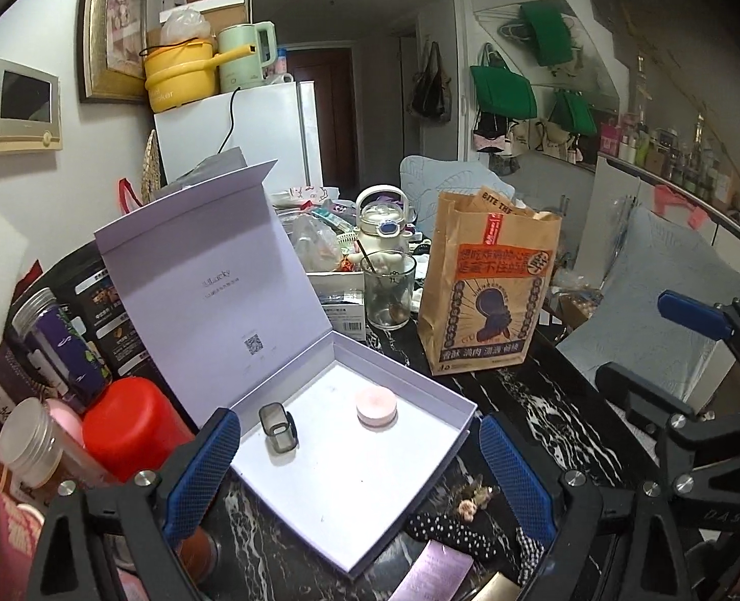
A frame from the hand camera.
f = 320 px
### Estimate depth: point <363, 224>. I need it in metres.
0.546 m

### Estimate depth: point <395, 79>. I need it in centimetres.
259.2 cm

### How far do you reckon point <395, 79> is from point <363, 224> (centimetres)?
295.1 cm

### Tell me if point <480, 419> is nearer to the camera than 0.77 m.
yes

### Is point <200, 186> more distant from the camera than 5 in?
yes

